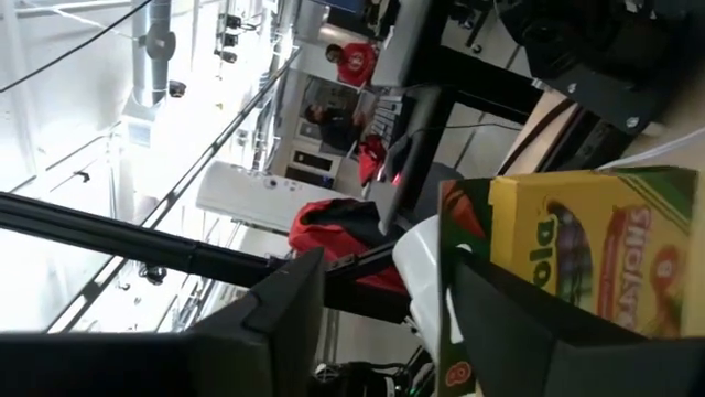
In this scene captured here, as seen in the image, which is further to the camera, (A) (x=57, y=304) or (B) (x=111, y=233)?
(A) (x=57, y=304)

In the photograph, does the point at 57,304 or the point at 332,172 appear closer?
the point at 57,304

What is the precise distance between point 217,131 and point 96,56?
1660 millimetres

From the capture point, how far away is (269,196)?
172.41 inches

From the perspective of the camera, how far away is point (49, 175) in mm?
2797

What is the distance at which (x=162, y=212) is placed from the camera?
11.238 ft

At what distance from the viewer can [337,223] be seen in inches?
63.49

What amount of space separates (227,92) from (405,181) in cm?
438.4

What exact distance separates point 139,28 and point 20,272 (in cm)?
222.8

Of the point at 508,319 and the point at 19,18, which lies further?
the point at 19,18

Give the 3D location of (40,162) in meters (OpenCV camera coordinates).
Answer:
(-2.368, -0.279, 2.686)

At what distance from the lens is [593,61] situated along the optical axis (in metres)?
0.299

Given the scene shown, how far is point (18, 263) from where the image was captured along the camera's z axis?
8.631 ft

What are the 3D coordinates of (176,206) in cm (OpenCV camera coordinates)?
(-186.7, 7.8, 379.0)

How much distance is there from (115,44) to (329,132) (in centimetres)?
205.0

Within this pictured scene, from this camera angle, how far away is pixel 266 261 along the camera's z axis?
1.466ft

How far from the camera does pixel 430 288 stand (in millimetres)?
302

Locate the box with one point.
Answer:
(595, 254)
